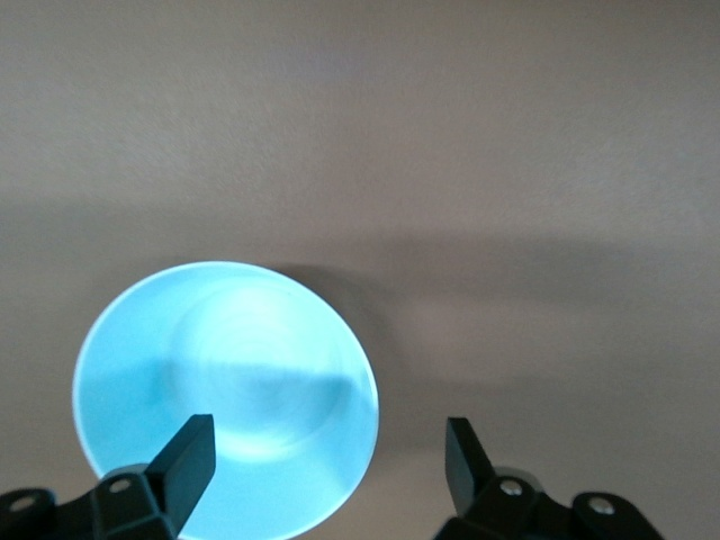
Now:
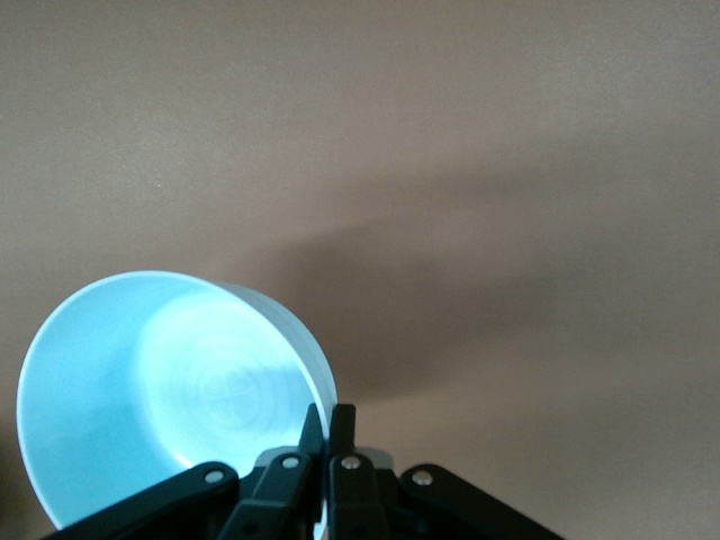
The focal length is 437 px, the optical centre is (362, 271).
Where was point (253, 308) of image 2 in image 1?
moved
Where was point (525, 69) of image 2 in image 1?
[309, 147]
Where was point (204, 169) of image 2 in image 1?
out of view
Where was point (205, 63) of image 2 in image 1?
out of view
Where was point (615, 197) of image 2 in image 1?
[400, 341]
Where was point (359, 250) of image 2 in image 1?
[53, 318]
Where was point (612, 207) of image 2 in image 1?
[394, 353]
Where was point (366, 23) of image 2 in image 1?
[114, 36]
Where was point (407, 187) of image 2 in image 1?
[129, 255]
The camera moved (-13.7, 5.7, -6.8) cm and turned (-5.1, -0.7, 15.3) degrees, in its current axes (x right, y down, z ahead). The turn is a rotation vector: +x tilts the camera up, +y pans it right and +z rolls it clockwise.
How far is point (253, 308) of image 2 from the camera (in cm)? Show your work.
Same point in image 1: it moved, so can't triangulate
Depth by eye: about 14.9 cm
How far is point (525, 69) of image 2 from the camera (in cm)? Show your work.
Same point in image 1: (309, 147)
Lens distortion: small
Corrected for the turn = (309, 147) rotated by (5.1, 0.7, -15.3) degrees = (276, 123)
Disparity in x = 276 - 525 = -249 px
Pixels from centre = 276 - 362 = -86 px
Depth = (focal length * move right - pixels from centre * move ahead) / disparity = (437 * (-13.7) - (-86) * (-6.8)) / (-249) = (-5986.9 - 584.8) / (-249) = -6571.7 / (-249) = 26.4 cm
